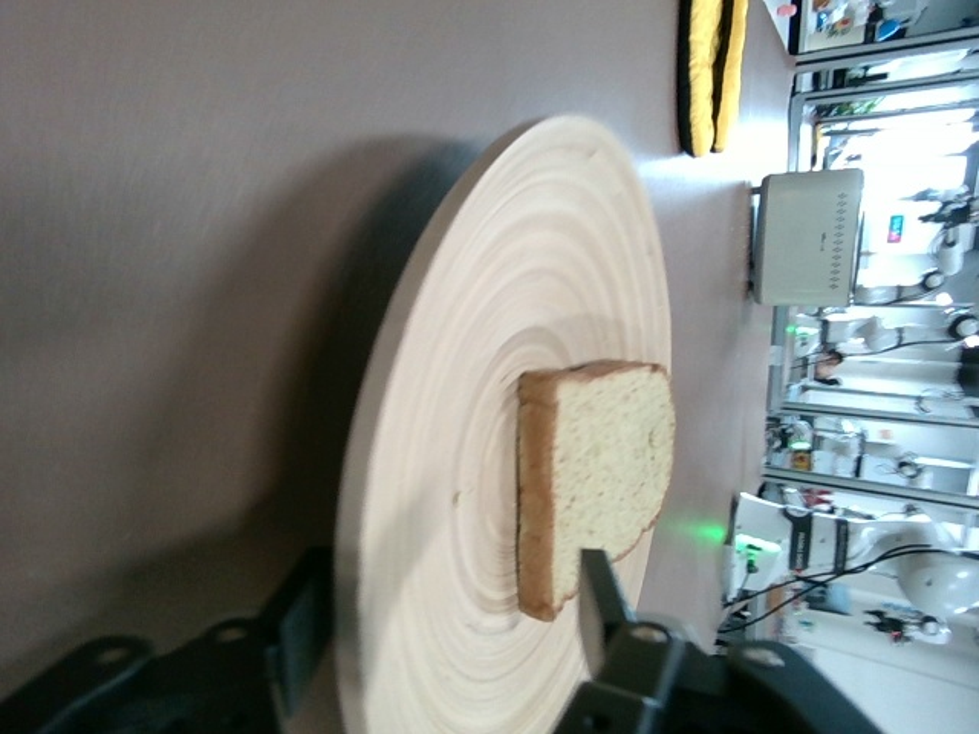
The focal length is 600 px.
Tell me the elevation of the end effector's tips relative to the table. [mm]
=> The tool tip's height over the table is 53 mm.
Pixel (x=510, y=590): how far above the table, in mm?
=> Measured up from the table, pixel (x=510, y=590) is at 16 mm.
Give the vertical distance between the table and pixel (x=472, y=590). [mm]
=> Pixel (x=472, y=590) is 15 mm above the table.
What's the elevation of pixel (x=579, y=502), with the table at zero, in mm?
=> Relative to the table, the height of pixel (x=579, y=502) is 37 mm.
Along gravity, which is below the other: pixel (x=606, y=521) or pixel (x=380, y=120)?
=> Of pixel (x=606, y=521) and pixel (x=380, y=120), pixel (x=380, y=120) is lower.
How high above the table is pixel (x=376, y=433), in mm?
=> Measured up from the table, pixel (x=376, y=433) is at 48 mm.
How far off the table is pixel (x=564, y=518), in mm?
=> Relative to the table, the height of pixel (x=564, y=518) is 35 mm.
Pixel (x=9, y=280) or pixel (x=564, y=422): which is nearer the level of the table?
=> The one that's lower is pixel (x=9, y=280).
